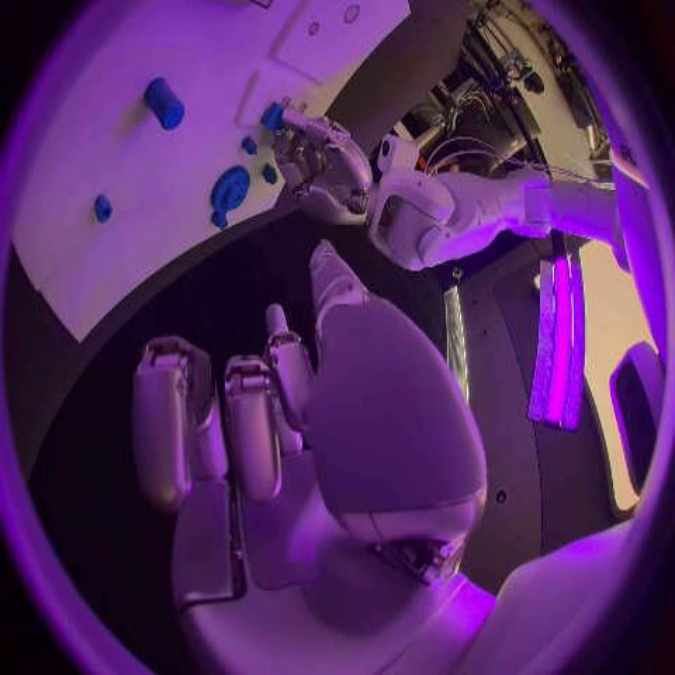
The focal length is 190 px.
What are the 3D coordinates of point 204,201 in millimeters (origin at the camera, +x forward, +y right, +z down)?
(188, -165, -142)

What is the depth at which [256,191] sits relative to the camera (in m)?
0.274

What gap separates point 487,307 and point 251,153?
100.97 inches

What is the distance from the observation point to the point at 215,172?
0.550ft

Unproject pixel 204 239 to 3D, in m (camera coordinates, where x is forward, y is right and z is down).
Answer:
(0.250, -0.206, -0.127)

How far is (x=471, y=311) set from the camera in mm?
1984

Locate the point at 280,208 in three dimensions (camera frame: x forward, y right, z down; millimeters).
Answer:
(410, -125, -252)

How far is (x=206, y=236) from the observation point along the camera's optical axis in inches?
9.62

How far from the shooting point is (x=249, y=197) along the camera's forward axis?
270 mm

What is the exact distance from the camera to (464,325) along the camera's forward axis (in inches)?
78.37

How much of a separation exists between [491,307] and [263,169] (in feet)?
8.266

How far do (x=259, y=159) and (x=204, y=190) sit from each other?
0.089 metres

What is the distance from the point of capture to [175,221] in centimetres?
16.5

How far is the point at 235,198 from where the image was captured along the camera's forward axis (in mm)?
213

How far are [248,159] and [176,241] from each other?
0.426ft

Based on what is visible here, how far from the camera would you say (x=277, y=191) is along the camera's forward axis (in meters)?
0.332
